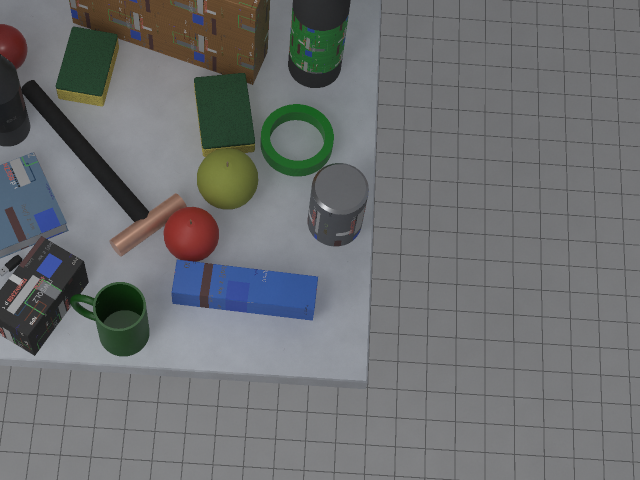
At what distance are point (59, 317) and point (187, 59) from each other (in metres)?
0.422

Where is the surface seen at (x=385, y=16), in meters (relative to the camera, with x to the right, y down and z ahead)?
(0.141, -0.480, 3.071)

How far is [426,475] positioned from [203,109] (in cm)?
100.0

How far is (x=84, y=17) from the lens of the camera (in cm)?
201.7

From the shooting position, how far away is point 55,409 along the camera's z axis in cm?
267.3

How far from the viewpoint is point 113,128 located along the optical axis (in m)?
1.978

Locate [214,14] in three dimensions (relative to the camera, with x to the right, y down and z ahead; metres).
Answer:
(-0.139, -0.298, 1.889)

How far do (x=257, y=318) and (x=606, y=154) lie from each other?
1312 mm

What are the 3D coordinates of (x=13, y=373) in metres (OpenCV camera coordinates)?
(-0.578, 0.252, 2.697)

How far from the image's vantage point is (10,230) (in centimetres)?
188.0

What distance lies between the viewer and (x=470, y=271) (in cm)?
283.9

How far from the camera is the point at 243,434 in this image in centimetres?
267.5

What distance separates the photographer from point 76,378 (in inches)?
106.30

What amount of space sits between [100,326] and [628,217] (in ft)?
4.787

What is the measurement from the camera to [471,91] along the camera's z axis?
3008 millimetres

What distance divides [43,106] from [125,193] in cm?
17.6

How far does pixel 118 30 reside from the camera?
6.614ft

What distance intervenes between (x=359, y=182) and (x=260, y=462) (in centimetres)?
96.0
